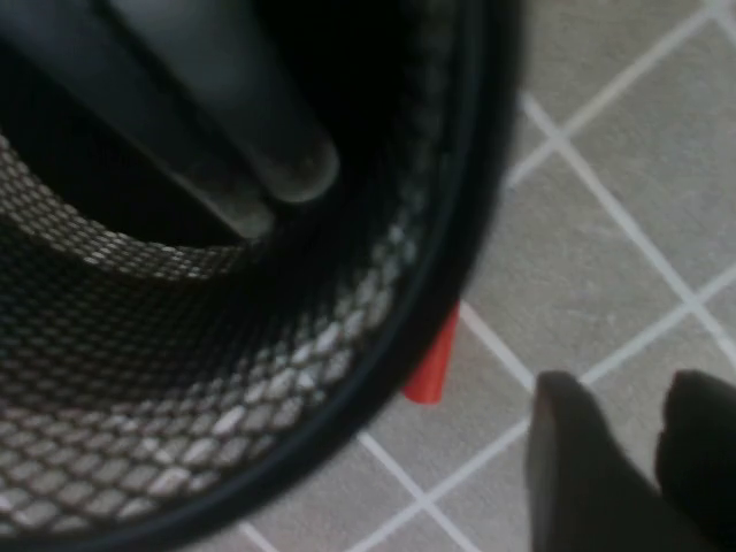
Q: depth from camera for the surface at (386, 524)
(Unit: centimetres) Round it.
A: Close to 18 centimetres.
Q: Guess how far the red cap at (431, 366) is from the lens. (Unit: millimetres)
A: The depth is 166 millimetres.
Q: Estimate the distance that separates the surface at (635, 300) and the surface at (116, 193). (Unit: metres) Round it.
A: 0.12 metres
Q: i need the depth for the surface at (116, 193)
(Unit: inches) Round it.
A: About 6 inches.
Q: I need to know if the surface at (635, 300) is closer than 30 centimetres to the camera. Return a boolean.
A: True
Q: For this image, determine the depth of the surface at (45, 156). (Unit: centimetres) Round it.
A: 15 centimetres, roughly.
